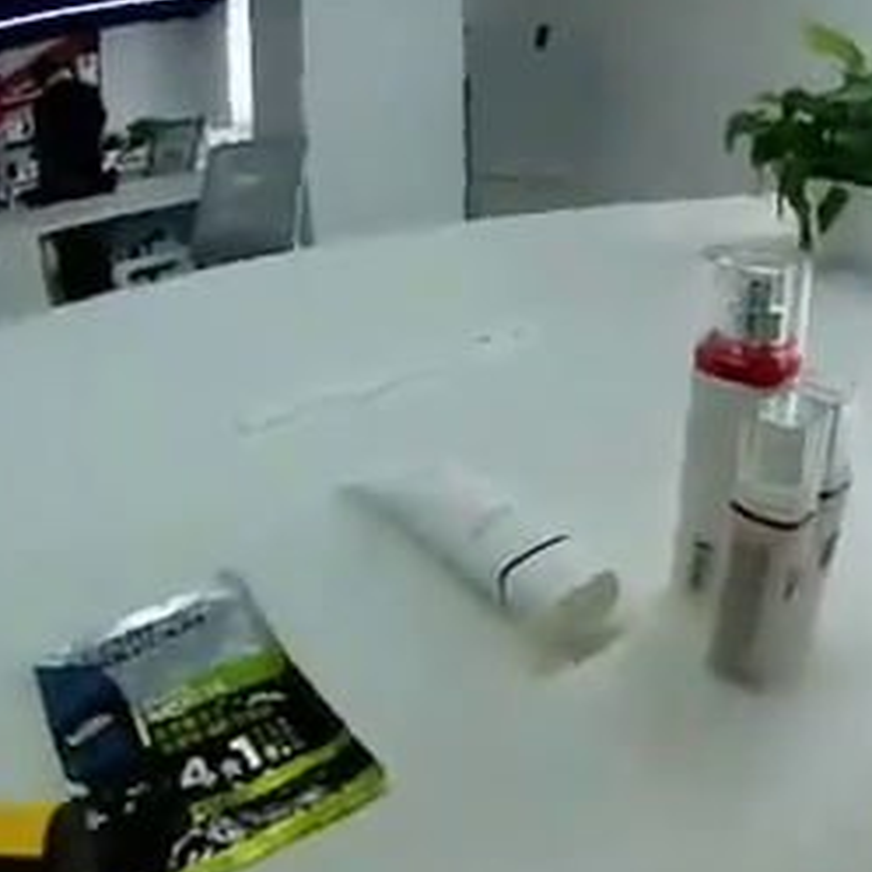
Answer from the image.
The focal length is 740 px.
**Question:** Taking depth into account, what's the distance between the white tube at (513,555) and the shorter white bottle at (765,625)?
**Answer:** around 11.7 cm

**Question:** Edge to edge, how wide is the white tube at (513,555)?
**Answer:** around 4.2 cm

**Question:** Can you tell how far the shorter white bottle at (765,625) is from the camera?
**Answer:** around 27.7 cm

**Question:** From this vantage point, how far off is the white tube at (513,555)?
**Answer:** around 33.2 cm

